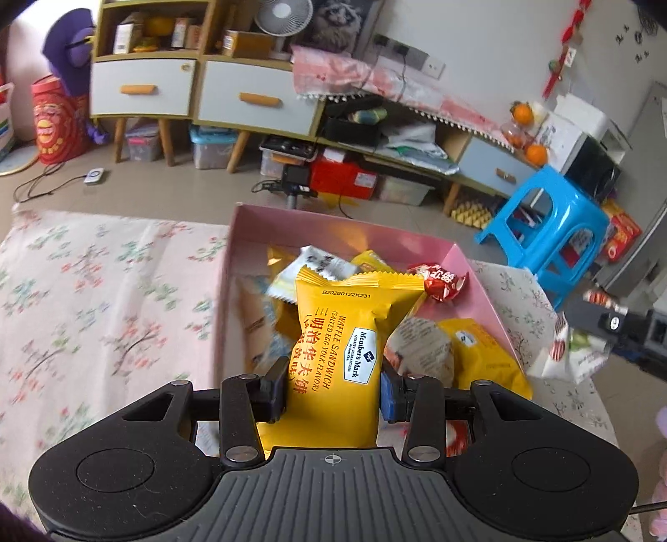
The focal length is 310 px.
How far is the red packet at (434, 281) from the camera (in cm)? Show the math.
True size ≈ 3.5 cm
Opposite edges: (431, 297), (439, 265)
Size in pixels = √((439 − 431)² + (297 − 265)²) = 33 px
Distance from the camera = focal length × true size ÷ size in pixels = 310 × 3.5 ÷ 33 = 32.9 cm
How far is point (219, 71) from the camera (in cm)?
68.6
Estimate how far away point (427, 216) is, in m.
1.181
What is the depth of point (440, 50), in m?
0.914
